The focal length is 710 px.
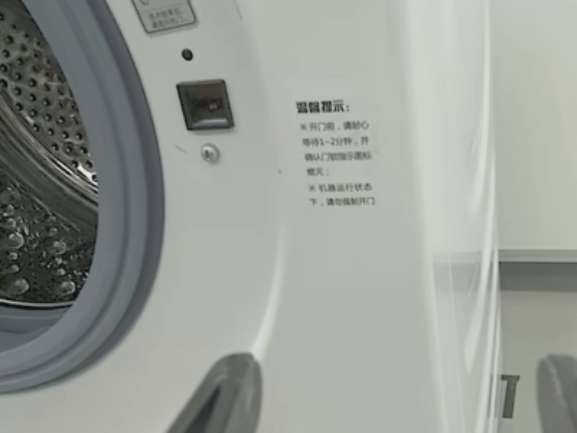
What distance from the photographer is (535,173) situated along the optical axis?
0.983 m

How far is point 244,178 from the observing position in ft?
1.138

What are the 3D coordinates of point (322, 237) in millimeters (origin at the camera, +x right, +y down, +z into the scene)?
(14, 9, 326)

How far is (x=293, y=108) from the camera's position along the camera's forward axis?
0.307m

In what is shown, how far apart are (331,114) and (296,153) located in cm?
2.3

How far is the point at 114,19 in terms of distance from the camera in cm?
33.9

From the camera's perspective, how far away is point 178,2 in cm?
32.5

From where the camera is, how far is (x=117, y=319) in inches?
15.84

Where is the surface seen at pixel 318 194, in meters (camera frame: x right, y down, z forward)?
(0.012, -0.009, 0.318)

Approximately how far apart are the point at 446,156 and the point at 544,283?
856 mm

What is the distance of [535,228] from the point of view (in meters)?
1.011

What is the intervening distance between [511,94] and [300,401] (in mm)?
694

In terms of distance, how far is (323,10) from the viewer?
29.1cm

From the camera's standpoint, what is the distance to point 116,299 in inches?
15.54

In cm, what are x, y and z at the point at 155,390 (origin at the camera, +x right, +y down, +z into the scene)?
(-8.2, 10.3, 42.2)
